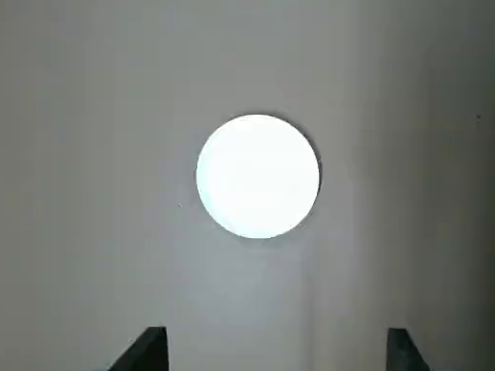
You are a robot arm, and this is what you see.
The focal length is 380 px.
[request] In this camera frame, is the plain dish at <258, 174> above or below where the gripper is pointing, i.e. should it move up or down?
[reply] Up.
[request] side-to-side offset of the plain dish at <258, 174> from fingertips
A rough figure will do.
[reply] 61mm to the left.
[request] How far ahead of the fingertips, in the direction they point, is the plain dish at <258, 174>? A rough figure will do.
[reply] ~428mm.
